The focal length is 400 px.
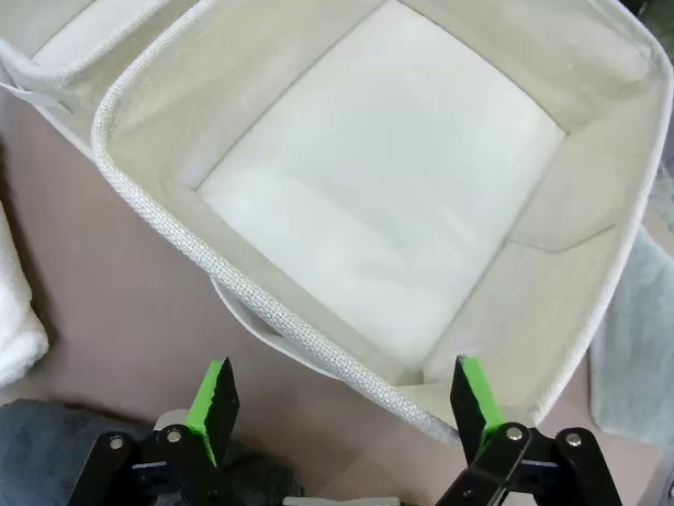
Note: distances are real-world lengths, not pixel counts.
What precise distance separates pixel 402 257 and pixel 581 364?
0.602ft

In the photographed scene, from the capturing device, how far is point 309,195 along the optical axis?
0.880 ft

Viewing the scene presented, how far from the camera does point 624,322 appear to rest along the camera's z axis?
0.854 feet

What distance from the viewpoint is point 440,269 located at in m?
0.27

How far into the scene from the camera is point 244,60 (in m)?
0.21

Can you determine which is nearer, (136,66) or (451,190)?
(136,66)

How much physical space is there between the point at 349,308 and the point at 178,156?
0.14 meters

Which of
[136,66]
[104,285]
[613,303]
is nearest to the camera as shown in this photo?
[136,66]

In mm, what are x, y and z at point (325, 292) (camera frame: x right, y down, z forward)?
(-7, 26, 259)

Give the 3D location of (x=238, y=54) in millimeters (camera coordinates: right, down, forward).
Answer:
(-54, -110, 198)

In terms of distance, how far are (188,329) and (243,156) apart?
12.3cm

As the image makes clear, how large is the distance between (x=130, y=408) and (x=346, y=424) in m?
0.15

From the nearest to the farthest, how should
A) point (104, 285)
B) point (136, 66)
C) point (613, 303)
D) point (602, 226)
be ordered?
point (136, 66) < point (602, 226) < point (104, 285) < point (613, 303)

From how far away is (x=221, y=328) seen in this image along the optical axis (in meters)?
0.25

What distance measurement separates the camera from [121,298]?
0.795 feet

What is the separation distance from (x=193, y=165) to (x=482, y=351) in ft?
0.67

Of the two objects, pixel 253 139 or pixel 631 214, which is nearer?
pixel 631 214

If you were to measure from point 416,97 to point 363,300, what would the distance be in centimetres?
16.4

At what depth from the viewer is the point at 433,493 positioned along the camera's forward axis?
247 mm

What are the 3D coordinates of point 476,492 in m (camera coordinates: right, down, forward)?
(0.030, 0.051, 0.071)

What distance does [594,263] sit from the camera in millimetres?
157

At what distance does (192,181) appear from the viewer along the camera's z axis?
9.80 inches
